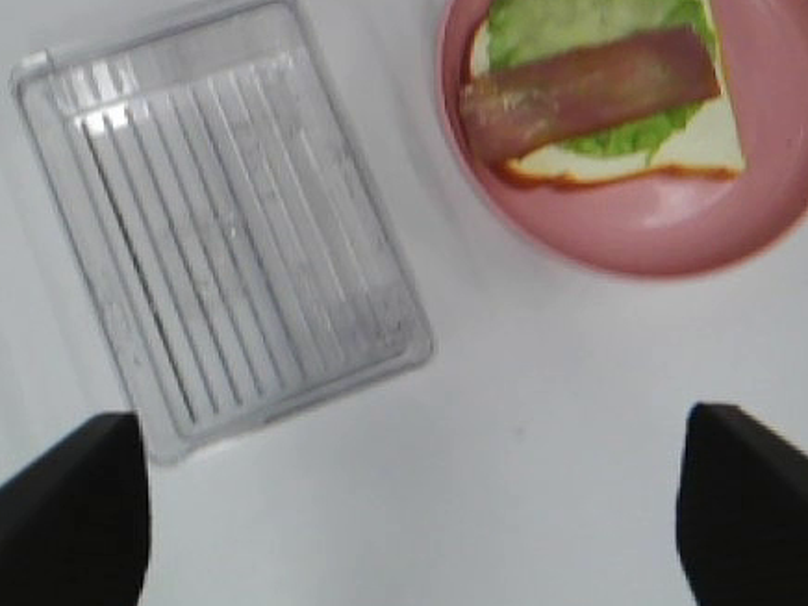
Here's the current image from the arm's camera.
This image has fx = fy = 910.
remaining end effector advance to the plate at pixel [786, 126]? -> Roughly 36.0 cm
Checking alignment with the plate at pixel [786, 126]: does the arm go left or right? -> Right
